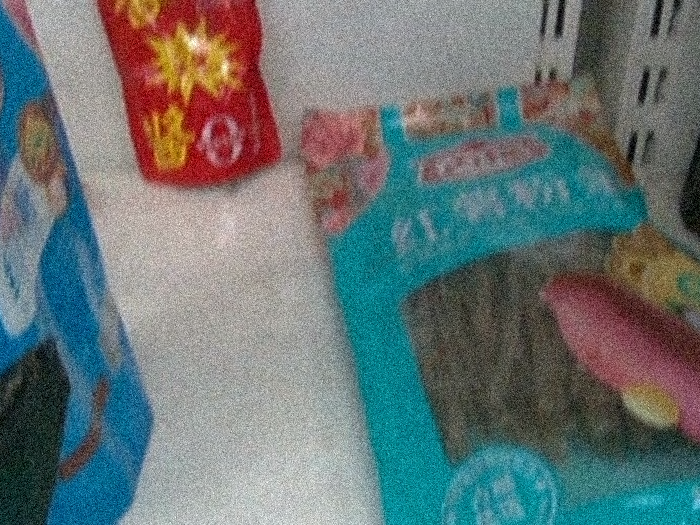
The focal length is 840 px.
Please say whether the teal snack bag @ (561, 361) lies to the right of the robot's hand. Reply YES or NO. YES.
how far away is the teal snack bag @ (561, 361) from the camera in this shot It's about 33.8 centimeters away.
